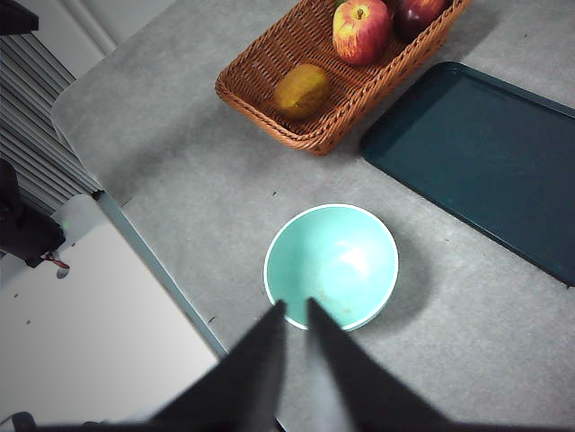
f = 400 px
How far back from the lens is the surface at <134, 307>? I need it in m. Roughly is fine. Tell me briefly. 0.46 m, roughly.
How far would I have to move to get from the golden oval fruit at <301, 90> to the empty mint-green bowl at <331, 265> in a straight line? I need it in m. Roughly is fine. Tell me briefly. Close to 0.21 m.
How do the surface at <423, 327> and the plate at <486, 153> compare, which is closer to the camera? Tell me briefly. The closer one is the surface at <423, 327>.
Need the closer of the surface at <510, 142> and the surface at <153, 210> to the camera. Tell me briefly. The surface at <510, 142>.
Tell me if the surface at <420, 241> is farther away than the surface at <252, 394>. Yes
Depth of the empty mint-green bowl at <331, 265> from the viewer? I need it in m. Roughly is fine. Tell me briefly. Somewhere near 0.41 m.
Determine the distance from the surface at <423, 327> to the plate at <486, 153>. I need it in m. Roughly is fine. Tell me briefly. About 0.19 m.
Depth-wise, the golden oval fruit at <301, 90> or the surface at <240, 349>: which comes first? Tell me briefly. That's the surface at <240, 349>.
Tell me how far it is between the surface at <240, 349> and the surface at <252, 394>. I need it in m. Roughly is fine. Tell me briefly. Close to 0.02 m.
